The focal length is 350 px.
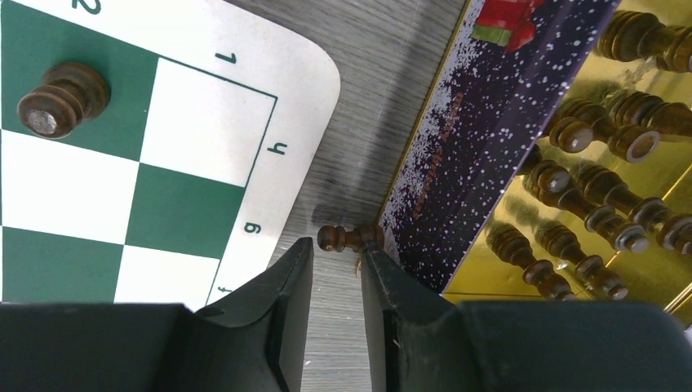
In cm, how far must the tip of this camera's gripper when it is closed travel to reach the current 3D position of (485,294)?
10.4

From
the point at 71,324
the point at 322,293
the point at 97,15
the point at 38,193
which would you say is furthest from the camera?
the point at 322,293

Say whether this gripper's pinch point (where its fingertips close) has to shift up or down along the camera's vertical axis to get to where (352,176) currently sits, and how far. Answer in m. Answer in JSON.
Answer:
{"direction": "up", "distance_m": 0.028}

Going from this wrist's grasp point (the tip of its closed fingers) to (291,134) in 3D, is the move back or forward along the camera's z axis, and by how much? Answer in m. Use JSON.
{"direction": "back", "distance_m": 0.020}

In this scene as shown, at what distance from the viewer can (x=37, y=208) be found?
4.75 inches

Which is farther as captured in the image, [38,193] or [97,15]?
[38,193]

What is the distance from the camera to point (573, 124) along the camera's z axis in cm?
11.8

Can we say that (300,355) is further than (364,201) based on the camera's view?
No

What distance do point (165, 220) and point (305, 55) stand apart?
0.08 metres

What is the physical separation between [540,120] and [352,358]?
0.607ft

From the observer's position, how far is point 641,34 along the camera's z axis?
0.370 feet

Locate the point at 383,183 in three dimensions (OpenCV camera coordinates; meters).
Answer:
(0.018, -0.007, 0.152)

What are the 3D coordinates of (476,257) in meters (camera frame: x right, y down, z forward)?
(0.068, 0.028, 0.176)

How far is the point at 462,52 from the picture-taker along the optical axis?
0.11 meters

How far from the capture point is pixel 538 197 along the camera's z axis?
14.4 centimetres

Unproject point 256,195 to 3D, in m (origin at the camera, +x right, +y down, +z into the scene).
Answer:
(-0.034, -0.002, 0.139)

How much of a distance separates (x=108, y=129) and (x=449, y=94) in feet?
0.36

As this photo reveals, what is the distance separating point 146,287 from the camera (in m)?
0.15

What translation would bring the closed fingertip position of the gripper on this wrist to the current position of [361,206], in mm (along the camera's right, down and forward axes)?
(12, -16, 6)

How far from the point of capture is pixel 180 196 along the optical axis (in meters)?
0.13

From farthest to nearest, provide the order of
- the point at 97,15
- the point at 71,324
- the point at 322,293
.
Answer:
the point at 322,293
the point at 97,15
the point at 71,324

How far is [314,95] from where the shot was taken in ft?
0.40

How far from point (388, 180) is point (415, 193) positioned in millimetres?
32

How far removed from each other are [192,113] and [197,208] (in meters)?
0.04

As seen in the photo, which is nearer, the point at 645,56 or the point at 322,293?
the point at 645,56

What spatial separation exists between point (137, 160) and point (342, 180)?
0.246ft

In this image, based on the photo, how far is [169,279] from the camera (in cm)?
15.1
